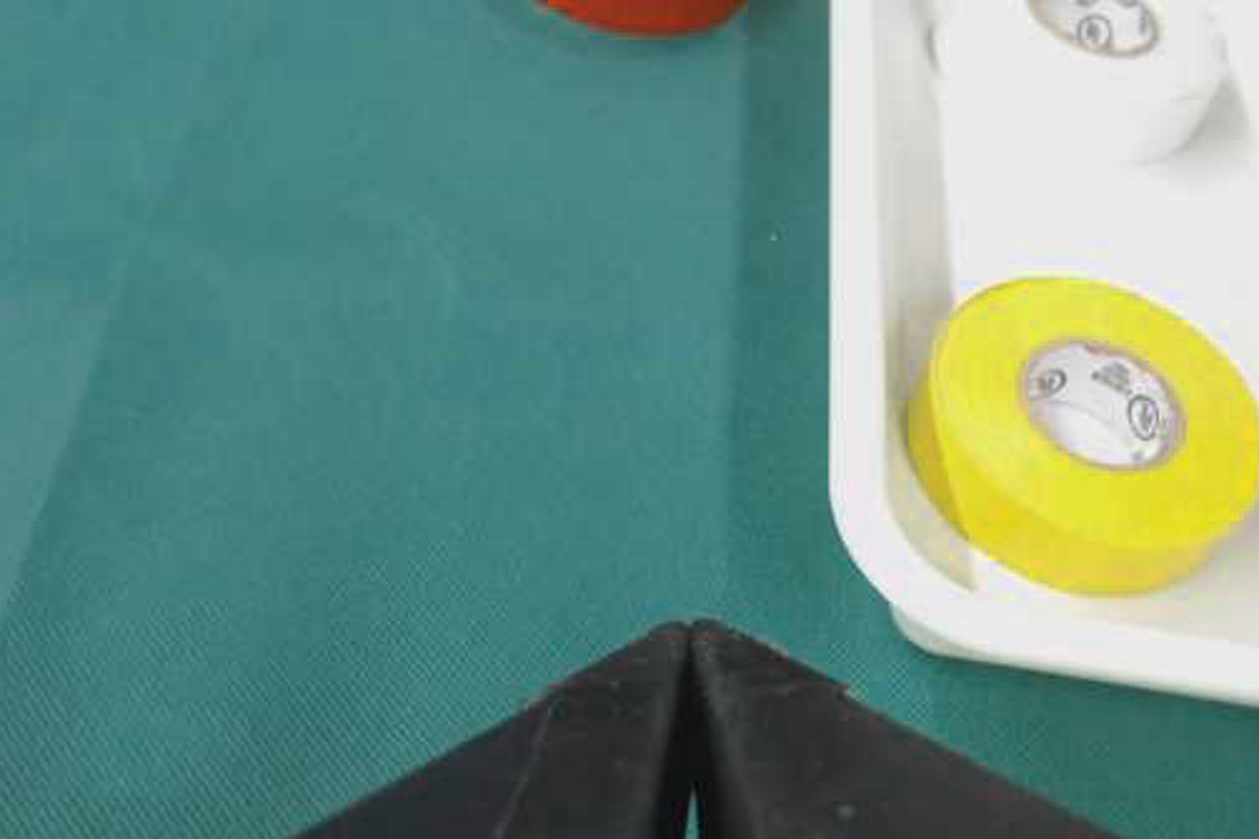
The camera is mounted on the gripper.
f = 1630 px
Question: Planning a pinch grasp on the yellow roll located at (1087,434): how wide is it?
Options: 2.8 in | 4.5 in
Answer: 2.8 in

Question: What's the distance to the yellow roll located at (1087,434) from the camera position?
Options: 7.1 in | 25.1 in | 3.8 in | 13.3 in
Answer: 13.3 in

